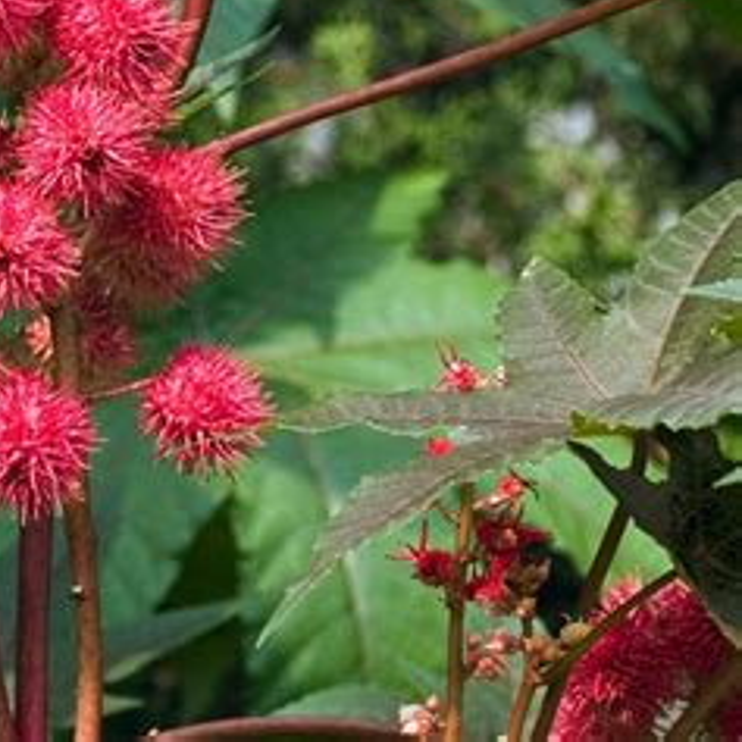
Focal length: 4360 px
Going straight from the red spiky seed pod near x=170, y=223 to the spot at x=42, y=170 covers 3 cm.
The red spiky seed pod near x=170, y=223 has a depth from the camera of 71 cm.
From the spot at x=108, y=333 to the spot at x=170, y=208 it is 3 cm.
